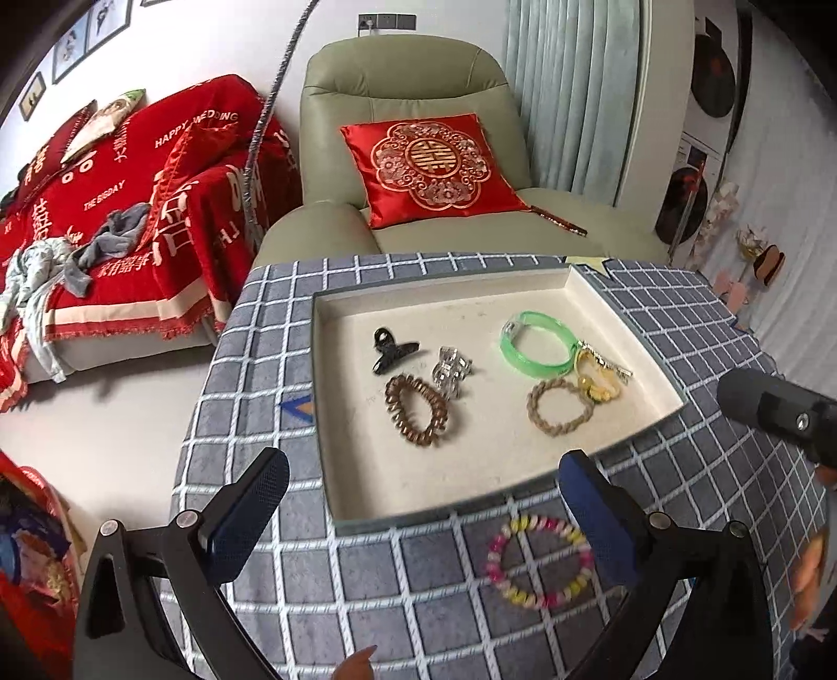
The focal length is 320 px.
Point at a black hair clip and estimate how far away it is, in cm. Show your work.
Location: (391, 350)
Opposite edges: (376, 330), (399, 362)
Apparent size = sqrt((399 - 376)^2 + (362 - 330)^2) = 39 px
Real size: about 3.2 cm
Distance = focal length * real size / apparent size = 320 * 3.2 / 39 = 26.3 cm
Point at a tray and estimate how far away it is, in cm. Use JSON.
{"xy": [382, 480], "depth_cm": 20.1}
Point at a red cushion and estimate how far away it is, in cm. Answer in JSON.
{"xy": [425, 168], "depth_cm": 70.6}
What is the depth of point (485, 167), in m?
0.75
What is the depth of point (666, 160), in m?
0.75
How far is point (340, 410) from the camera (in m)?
0.24
